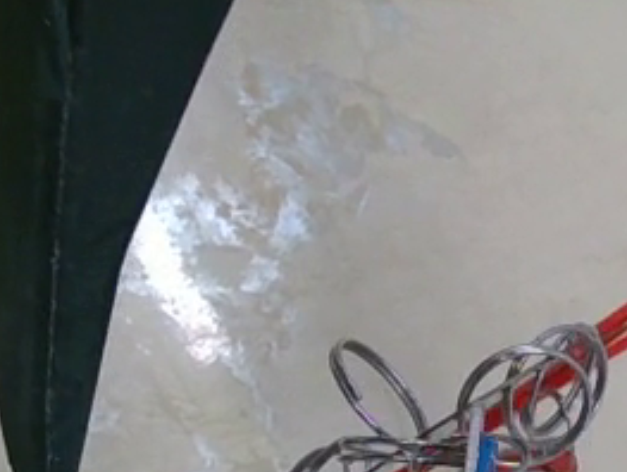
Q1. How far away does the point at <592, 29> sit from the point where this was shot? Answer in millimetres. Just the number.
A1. 545

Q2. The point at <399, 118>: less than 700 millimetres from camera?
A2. Yes.

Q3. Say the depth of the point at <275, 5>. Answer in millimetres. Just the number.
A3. 525

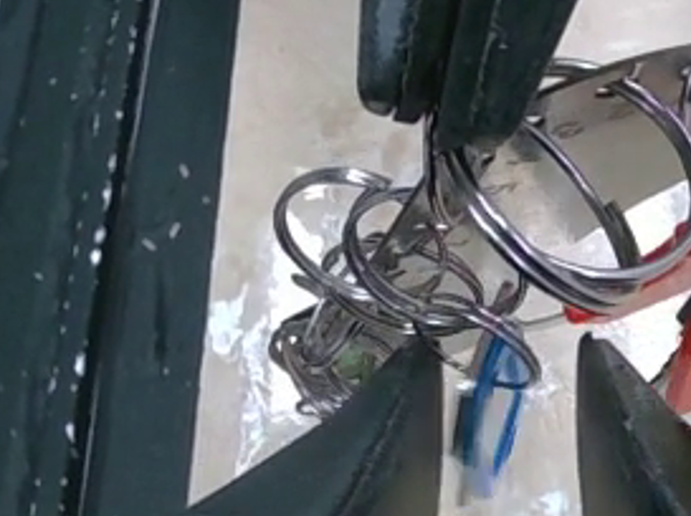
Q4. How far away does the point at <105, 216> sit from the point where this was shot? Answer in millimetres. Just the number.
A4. 396

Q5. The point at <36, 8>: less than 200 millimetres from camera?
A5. No.

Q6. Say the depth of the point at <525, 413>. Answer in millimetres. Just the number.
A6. 343

